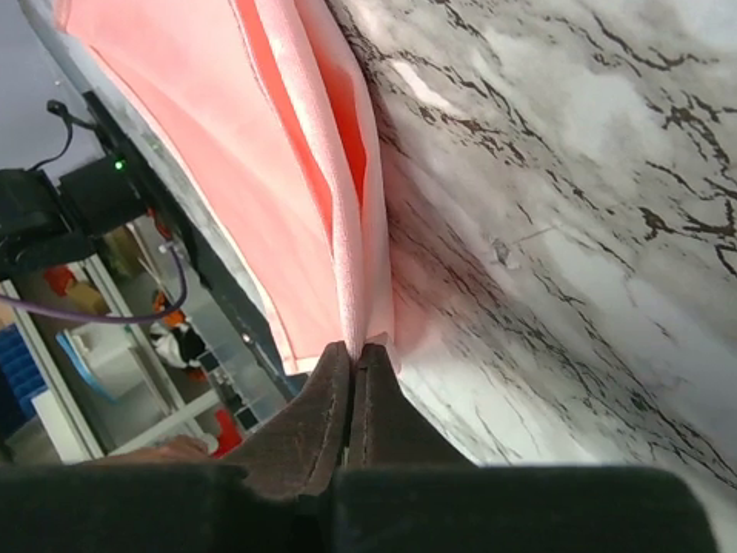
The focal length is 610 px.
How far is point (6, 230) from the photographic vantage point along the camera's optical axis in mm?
479

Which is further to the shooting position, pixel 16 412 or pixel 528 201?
pixel 16 412

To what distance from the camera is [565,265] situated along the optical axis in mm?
116

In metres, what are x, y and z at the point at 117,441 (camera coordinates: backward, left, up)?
(-2.361, 0.975, -0.640)

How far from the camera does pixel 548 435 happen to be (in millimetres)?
160

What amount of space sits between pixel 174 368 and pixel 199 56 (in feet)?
7.36

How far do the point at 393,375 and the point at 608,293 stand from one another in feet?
0.14

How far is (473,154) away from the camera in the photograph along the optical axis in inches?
4.79

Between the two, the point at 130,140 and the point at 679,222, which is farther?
the point at 130,140

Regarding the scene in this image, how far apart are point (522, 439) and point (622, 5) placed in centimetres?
12.8

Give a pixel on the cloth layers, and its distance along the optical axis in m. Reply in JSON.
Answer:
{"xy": [257, 136], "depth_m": 0.218}

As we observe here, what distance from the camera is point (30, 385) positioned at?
228.9 centimetres

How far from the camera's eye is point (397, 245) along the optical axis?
17.6 centimetres

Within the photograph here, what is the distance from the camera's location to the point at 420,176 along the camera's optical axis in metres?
0.14

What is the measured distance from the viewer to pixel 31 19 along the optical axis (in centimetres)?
65.8

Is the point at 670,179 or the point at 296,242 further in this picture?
the point at 296,242

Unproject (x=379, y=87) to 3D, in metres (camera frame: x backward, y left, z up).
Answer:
(-0.138, -0.002, 0.043)
